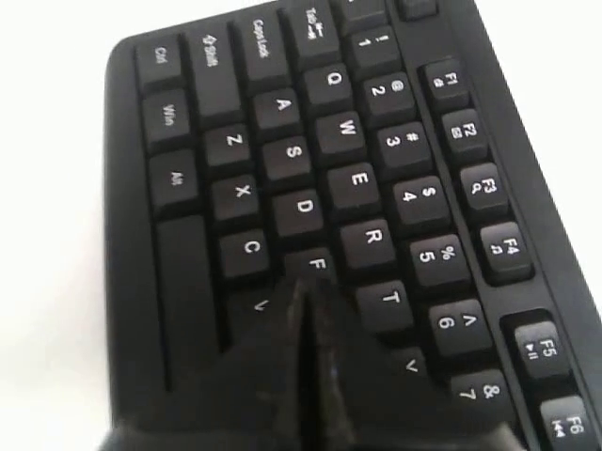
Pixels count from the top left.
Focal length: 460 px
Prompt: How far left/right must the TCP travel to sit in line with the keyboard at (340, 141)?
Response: Right 12 mm.

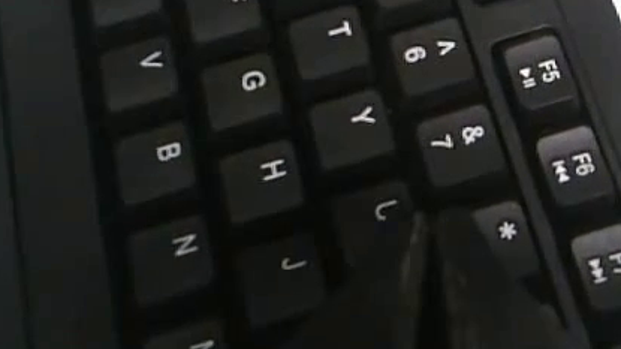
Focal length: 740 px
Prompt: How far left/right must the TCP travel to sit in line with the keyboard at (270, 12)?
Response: Left 32 mm.

